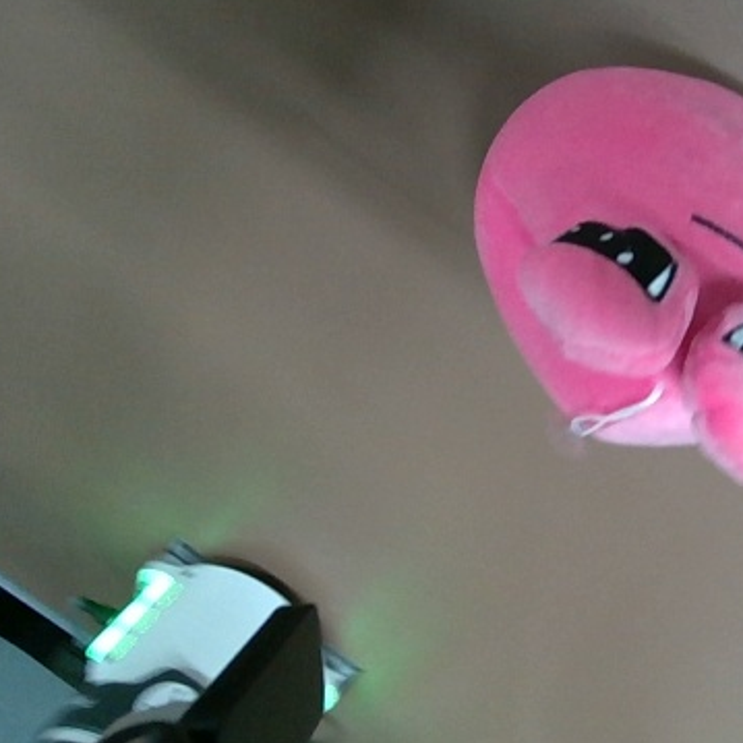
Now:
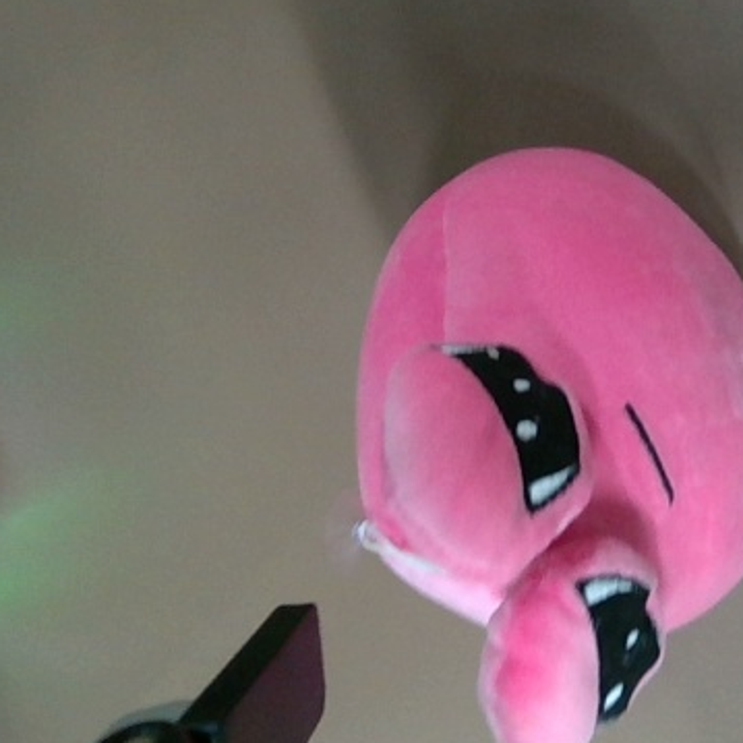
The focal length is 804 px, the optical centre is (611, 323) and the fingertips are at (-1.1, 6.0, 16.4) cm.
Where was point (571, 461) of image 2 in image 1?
[668, 262]
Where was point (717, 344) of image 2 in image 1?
[734, 139]
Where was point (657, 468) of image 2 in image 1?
[741, 247]
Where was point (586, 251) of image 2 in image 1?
[602, 134]
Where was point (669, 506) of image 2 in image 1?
out of view
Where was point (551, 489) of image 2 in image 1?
[663, 282]
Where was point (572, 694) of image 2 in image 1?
out of view
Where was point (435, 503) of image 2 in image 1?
[591, 325]
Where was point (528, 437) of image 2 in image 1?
[629, 260]
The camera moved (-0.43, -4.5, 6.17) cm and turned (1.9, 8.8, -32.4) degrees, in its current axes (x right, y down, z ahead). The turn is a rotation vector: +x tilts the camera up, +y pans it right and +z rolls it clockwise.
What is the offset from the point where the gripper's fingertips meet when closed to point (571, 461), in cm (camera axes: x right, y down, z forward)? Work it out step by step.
Same point in image 1: (668, 262)
Lens distortion: small
Without the rotation = (668, 262) rotated by (-1.9, -8.8, 32.4) degrees = (567, 293)
Disparity in y = 293 − 461 = -168 px
Pixels from centre = 293 − 323 = -30 px
Depth = (focal length × move down − pixels from centre × move ahead) ÷ disparity = (804 × (-4.5) − (-30) × 6.17) ÷ (-168) = (-3618 − (-185.1)) ÷ (-168) = -3432.9 ÷ (-168) = 20.4 cm
Right of the camera = (x − centre x) × depth ÷ focal length = (571 − 611) × 20.4 ÷ 804 = -1.0 cm
Down from the camera = (y − centre y) × depth ÷ focal length = (461 − 323) × 20.4 ÷ 804 = 3.5 cm
Offset = (right, down, depth) − fingertips = (-1.0, 3.5, 20.4) − (-1.1, 6.0, 16.4) = (0.1, -2.5, 4.0) cm
If I closed now, would that point be between the fingertips? no
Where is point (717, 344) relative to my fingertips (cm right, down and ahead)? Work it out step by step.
Same point in image 1: (734, 139)
Lens distortion: small
Without the rotation = (734, 139) rotated by (-1.9, -8.8, 32.4) degrees = (685, 227)
Disparity in y = 227 − 344 = -117 px
Pixels from centre = 227 − 323 = -96 px
Depth = (focal length × move down − pixels from centre × move ahead) ÷ disparity = (804 × (-4.5) − (-96) × 6.17) ÷ (-117) = (-3618 − (-592.32)) ÷ (-117) = -3025.68 ÷ (-117) = 25.9 cm
Right of the camera = (x − centre x) × depth ÷ focal length = (717 − 611) × 25.9 ÷ 804 = 3.4 cm
Down from the camera = (y − centre y) × depth ÷ focal length = (344 − 323) × 25.9 ÷ 804 = 0.7 cm
Offset = (right, down, depth) − fingertips = (3.4, 0.7, 25.9) − (-1.1, 6.0, 16.4) = (4.5, -5.3, 9.5) cm
If I closed now, would that point be between the fingertips? no
